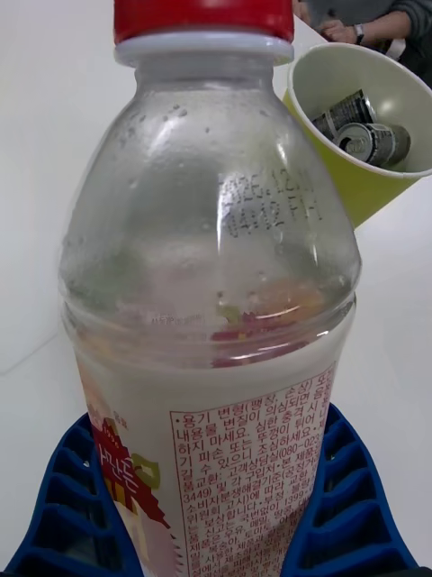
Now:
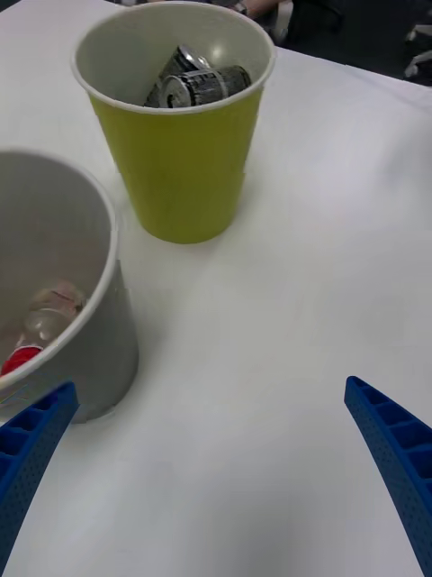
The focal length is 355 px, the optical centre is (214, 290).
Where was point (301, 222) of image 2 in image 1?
[383, 269]
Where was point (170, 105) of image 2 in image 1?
[344, 147]
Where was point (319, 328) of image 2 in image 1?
[379, 368]
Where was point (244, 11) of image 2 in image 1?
[361, 34]
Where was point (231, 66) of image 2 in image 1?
[398, 126]
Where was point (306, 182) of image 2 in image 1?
[395, 234]
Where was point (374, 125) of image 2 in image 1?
out of view
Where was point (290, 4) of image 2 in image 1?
[403, 44]
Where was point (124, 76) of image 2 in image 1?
[302, 97]
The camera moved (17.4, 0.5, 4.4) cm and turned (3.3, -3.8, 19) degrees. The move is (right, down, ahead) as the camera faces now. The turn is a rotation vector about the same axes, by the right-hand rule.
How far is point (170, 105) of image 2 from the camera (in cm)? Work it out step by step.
In image 1: (344, 147)
Lens distortion: small
Without the rotation = (344, 147) rotated by (-3.3, 3.8, -19) degrees = (317, 129)
Disparity in x = 317 - 170 = 147 px
Pixels from centre = 317 - 214 = 103 px
Depth = (focal length * move right - pixels from centre * move ahead) / disparity = (355 * 17.4 - 103 * 4.4) / 147 = (6177 - 453.2) / 147 = 5723.8 / 147 = 38.9 cm
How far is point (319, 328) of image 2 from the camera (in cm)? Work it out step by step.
In image 1: (379, 368)
Lens distortion: small
Without the rotation = (379, 368) rotated by (-3.3, 3.8, -19) degrees = (431, 328)
Disparity in x = 431 - 319 = 112 px
Pixels from centre = 431 - 214 = 217 px
Depth = (focal length * move right - pixels from centre * move ahead) / disparity = (355 * 17.4 - 217 * 4.4) / 112 = (6177 - 954.8) / 112 = 5222.2 / 112 = 46.6 cm
